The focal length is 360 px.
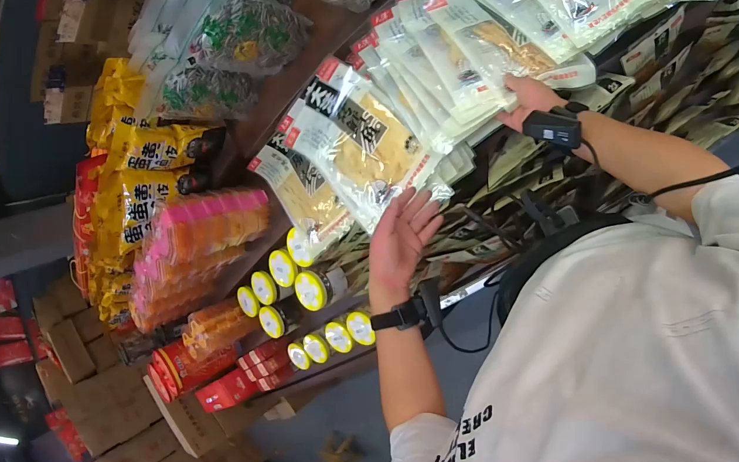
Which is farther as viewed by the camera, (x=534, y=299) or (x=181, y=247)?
(x=181, y=247)

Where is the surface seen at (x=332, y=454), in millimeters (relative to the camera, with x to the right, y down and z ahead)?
(-369, 1589, 2252)

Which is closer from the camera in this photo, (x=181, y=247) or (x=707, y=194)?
(x=707, y=194)

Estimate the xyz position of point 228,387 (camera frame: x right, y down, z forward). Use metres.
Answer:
(-0.623, 0.630, 1.323)

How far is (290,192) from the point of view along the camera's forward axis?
0.840 metres

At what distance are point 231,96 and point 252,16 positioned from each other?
212mm

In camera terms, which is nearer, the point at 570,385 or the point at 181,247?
the point at 570,385

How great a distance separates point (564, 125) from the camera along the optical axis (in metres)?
0.344

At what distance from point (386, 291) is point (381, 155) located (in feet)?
0.824

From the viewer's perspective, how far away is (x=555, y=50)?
45.1cm

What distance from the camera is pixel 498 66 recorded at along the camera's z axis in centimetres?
48.7

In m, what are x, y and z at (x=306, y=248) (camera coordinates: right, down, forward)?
(-0.150, 0.041, 0.848)

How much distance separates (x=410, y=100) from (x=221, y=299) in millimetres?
1003

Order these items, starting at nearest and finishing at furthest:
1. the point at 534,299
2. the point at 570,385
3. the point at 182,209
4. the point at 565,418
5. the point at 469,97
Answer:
the point at 565,418, the point at 570,385, the point at 534,299, the point at 469,97, the point at 182,209

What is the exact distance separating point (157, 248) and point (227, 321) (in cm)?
44.0

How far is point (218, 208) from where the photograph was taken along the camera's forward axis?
0.770 meters

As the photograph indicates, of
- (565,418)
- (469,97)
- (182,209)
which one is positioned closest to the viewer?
(565,418)

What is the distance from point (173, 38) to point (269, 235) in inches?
22.05

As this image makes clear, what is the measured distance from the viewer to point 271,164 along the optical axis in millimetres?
843

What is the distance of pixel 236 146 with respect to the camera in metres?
0.810

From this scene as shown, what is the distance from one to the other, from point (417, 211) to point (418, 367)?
0.784 ft

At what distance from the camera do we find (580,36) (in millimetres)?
424

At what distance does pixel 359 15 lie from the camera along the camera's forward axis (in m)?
0.554
